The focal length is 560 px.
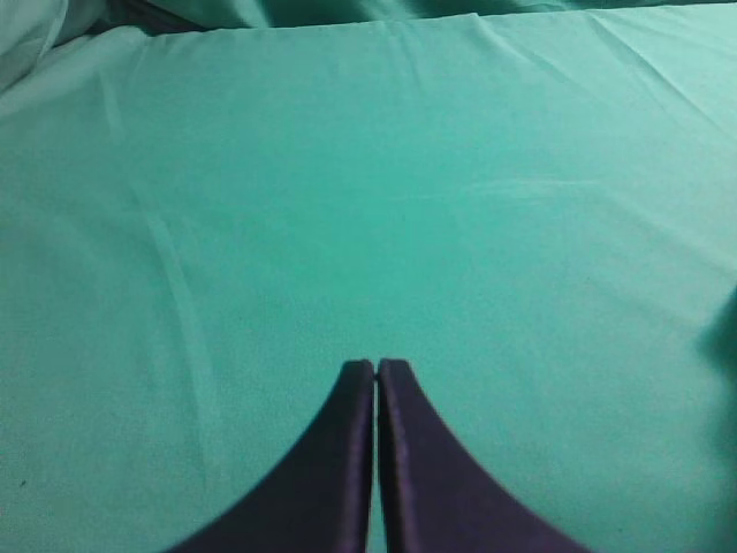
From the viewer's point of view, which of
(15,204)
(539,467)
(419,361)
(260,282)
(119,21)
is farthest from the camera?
(119,21)

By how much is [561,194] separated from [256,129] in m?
0.24

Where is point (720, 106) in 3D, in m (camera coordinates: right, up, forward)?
(0.285, 0.122, 0.463)

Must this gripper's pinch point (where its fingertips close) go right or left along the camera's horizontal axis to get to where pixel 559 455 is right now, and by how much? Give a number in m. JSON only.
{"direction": "right", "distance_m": 0.080}

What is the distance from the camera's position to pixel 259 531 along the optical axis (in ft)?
0.20

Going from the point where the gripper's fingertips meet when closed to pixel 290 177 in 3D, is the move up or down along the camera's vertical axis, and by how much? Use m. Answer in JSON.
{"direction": "up", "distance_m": 0.088}

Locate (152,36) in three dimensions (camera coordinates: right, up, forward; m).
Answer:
(-0.219, 0.225, 0.581)

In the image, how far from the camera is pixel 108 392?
0.28 meters

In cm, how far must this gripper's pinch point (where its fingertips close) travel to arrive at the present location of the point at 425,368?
16.5

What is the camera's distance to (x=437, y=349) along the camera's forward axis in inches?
11.40

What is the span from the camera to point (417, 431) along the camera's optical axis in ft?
0.29

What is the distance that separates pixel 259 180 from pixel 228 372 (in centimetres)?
16.1

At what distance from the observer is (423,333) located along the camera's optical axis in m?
0.30

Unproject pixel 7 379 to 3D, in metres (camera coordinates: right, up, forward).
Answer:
(-0.182, -0.061, 0.288)

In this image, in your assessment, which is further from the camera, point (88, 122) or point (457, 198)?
point (88, 122)

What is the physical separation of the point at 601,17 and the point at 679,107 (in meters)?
0.18

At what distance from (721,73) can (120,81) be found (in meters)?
0.53

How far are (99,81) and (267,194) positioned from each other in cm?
23.3

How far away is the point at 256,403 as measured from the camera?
0.27 metres

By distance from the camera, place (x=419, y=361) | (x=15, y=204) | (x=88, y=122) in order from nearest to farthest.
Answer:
1. (x=419, y=361)
2. (x=15, y=204)
3. (x=88, y=122)

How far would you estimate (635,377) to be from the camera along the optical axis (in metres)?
0.27

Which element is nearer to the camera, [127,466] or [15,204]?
[127,466]

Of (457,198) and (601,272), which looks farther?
(457,198)

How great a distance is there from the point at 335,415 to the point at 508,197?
311mm

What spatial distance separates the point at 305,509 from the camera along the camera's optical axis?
0.220ft

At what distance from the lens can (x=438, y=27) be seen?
22.52 inches

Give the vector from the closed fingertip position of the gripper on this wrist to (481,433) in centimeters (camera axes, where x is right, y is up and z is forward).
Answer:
(4.9, -4.7, 13.4)
